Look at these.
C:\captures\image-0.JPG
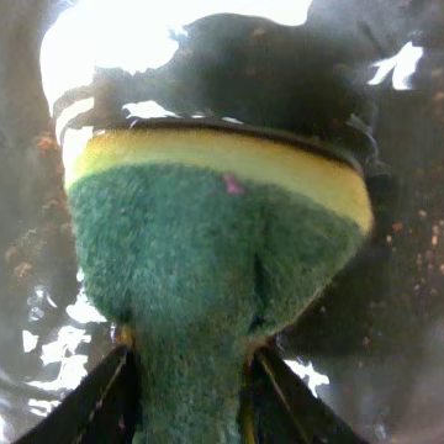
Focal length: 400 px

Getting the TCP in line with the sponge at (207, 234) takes 0.4 cm right and 3.4 cm up.
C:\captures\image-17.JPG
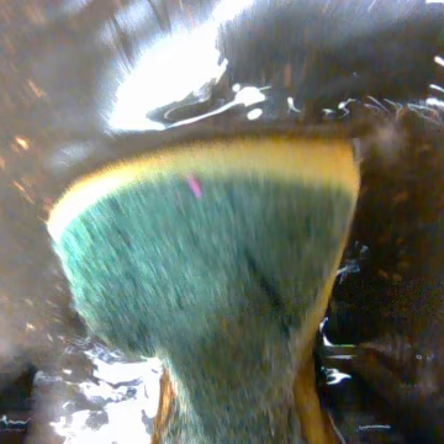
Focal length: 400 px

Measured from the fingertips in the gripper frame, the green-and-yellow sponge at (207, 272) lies 0.3 cm right, 3.1 cm up and 0.8 cm back.
